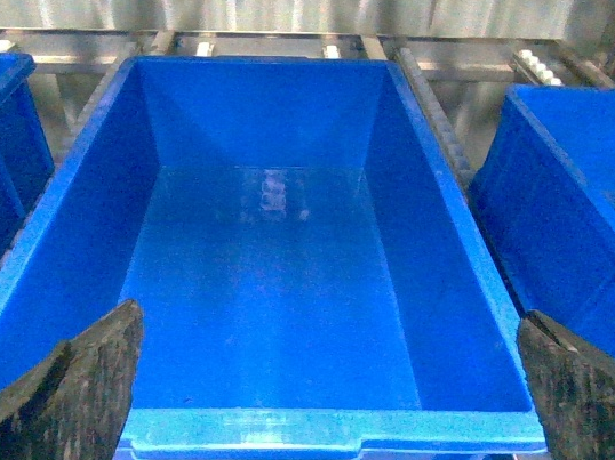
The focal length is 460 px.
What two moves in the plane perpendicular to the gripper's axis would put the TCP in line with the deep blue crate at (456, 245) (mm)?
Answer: 132 mm right, then 135 mm down
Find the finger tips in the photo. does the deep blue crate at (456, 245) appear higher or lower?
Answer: higher
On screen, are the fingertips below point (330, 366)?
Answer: no
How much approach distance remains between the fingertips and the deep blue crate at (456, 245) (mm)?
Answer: 232 mm
